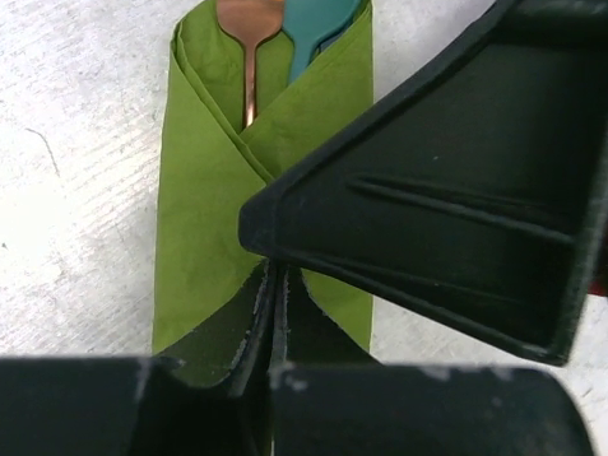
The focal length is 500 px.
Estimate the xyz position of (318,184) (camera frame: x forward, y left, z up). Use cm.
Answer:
(11.8, -0.3, 1.0)

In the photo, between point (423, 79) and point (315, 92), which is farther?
point (315, 92)

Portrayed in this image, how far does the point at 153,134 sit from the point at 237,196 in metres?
0.042

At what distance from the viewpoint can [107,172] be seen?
7.40 inches

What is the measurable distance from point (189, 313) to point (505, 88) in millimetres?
138

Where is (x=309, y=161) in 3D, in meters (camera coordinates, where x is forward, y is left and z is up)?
(0.116, -0.001, 0.016)

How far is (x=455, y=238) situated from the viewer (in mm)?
108

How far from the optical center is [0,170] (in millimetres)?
178

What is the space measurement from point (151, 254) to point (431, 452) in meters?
0.177

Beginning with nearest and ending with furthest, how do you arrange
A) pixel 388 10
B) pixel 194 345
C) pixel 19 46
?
pixel 194 345 → pixel 19 46 → pixel 388 10

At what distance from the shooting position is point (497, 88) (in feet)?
0.319

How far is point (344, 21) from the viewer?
0.633 feet

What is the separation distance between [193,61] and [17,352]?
12.7 cm

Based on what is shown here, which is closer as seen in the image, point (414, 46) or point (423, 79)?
point (423, 79)

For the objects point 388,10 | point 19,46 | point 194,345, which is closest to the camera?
point 194,345

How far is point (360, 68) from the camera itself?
0.199 metres

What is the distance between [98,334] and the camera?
190 mm

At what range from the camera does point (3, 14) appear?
0.574 feet

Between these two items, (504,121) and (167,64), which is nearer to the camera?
(504,121)

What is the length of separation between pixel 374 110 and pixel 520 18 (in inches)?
1.28

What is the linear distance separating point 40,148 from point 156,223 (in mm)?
50

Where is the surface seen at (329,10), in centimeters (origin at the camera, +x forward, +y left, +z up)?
(19.3, -1.0, 8.5)

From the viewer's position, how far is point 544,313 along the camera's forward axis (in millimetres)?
100
